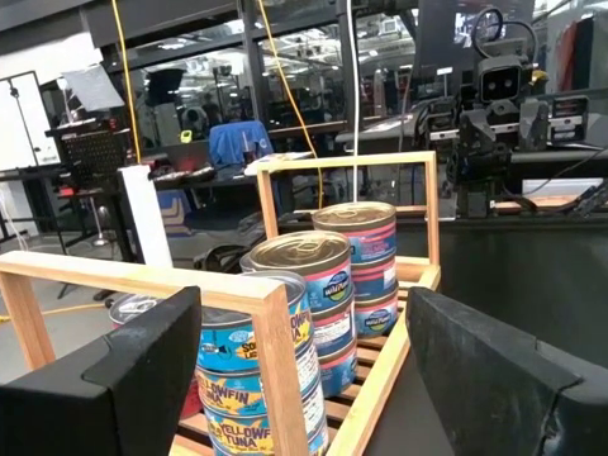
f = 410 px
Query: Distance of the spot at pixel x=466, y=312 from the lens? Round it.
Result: Estimated at 0.09m.
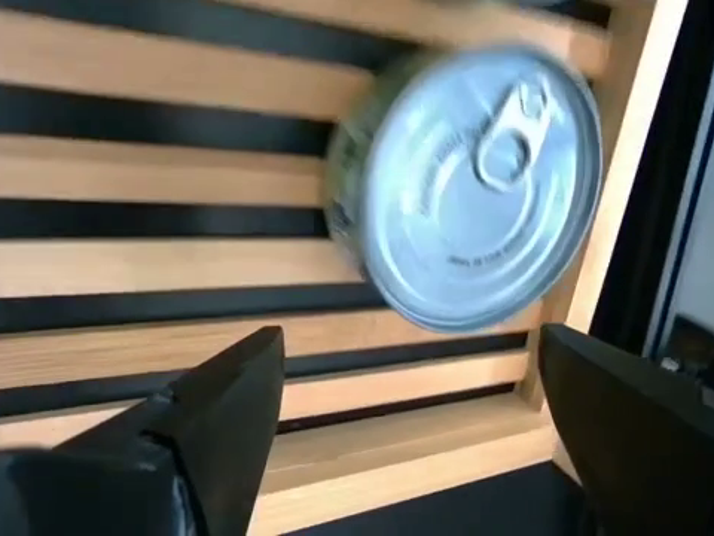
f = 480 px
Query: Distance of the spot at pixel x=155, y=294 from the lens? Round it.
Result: Estimated at 0.15m.
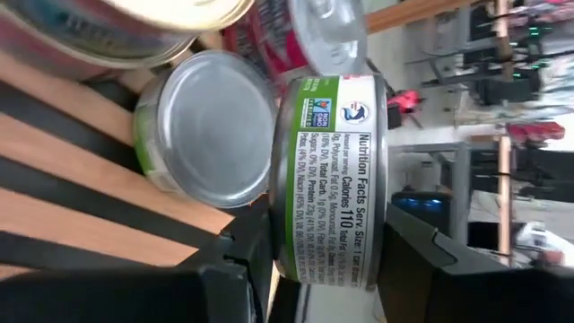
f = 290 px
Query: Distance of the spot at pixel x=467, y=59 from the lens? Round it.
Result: Estimated at 2.80m.
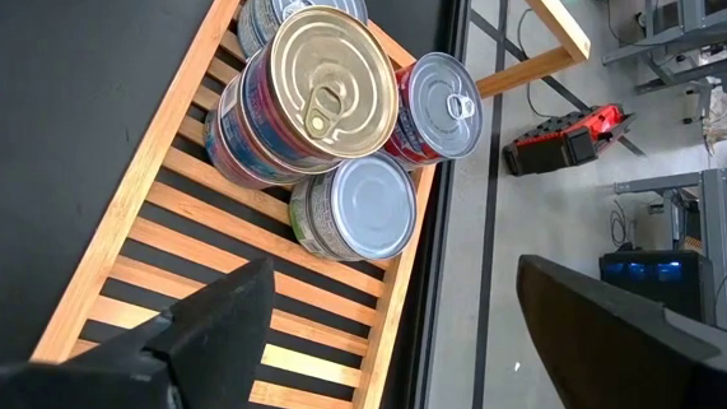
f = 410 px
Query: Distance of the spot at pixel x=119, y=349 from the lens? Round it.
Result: Estimated at 0.06m.
